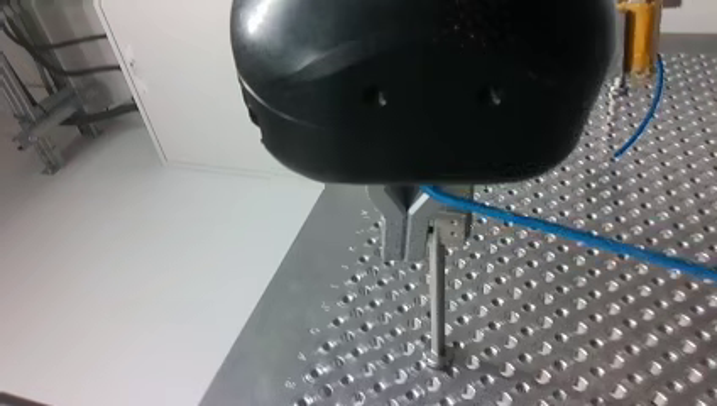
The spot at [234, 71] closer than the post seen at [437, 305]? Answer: no
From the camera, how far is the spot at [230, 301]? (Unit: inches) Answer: roughly 51.3 inches
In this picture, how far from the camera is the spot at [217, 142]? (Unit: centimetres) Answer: roughly 164.2 centimetres
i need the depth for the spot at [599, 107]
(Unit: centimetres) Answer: roughly 52.3 centimetres
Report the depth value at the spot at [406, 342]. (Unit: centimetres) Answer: roughly 32.9 centimetres
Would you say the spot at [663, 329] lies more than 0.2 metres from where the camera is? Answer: yes
